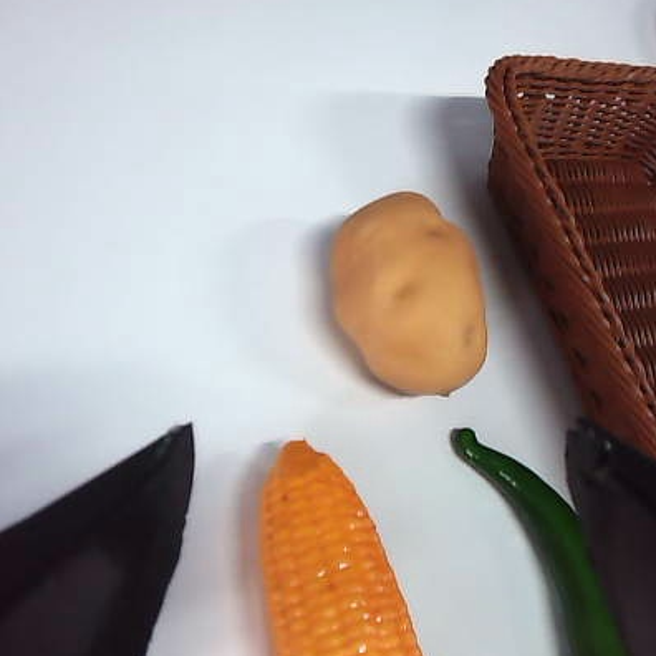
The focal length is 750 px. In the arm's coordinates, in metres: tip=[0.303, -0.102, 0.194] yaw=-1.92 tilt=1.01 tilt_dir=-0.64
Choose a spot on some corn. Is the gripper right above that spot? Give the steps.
Corn: at (337, 577)
Going straight down, the gripper lands at: (174, 626)
Gap right in the image: about 0.043 m
Gap up in the image: about 0.011 m
Image right, in the arm's axes = (cos(yaw), sin(yaw)) = (cos(-1.92), sin(-1.92)) = (-0.342, -0.940)
Image up, in the arm's axes = (-sin(yaw), cos(yaw)) = (0.940, -0.342)
Move = gap right * image right + gap up * image up = 0.043 * (-0.342, -0.940) + 0.011 * (0.940, -0.342) = (-0.004, -0.044) m
Goal = tip + move = (0.303, -0.102) + (-0.004, -0.044) = (0.299, -0.146) m
Length of the move = sqrt((-0.004)^2 + (-0.044)^2) = 0.044 m
Lined up (within 0.02 m)? 0.044 >= 0.02, so no
